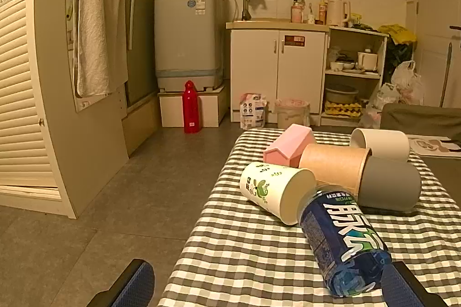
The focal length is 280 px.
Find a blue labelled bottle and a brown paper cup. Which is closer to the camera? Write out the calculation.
Blue labelled bottle: at (352, 255), depth ≈ 22.3 cm
Brown paper cup: at (334, 164), depth ≈ 35.8 cm
Comparison: 22.3 < 35.8
Answer: blue labelled bottle
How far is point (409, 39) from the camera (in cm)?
186.1
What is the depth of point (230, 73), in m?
2.134
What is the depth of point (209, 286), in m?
0.263
